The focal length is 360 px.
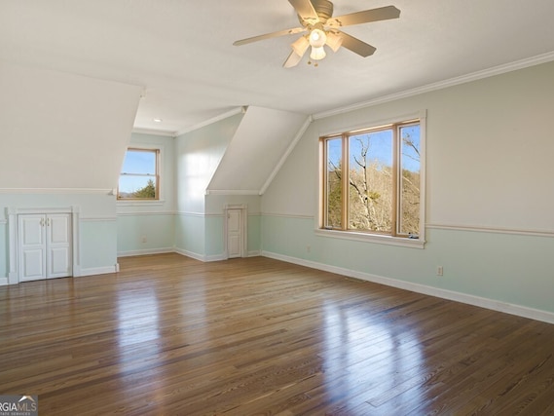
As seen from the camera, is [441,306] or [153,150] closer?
[441,306]

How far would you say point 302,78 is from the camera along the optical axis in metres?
4.18

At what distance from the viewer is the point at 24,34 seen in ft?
10.2

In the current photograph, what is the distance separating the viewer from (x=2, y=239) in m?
5.05

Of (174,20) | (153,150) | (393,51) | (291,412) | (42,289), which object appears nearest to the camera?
(291,412)

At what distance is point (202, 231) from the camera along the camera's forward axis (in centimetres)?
682

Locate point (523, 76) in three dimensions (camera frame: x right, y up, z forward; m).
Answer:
(2.50, 1.33, 3.62)

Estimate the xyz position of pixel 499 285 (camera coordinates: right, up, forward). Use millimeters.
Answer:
(2372, -829, 3803)

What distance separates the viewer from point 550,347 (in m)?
2.92

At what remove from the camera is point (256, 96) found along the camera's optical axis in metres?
5.00

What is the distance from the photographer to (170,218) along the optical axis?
7841 millimetres

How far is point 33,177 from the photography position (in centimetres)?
504

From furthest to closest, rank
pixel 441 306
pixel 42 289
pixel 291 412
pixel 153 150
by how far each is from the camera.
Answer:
pixel 153 150, pixel 42 289, pixel 441 306, pixel 291 412

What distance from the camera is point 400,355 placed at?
110 inches

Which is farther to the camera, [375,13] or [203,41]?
[203,41]

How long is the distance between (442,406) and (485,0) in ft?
8.78

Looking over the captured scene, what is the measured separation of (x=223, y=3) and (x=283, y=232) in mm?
4670

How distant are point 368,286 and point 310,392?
9.00 feet

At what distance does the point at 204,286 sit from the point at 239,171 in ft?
7.92

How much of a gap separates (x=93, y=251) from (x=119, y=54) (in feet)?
10.9

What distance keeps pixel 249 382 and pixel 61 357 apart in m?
1.53

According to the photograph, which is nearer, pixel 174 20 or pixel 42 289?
pixel 174 20

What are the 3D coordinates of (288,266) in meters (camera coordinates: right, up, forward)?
(0.20, -1.01, 6.30)
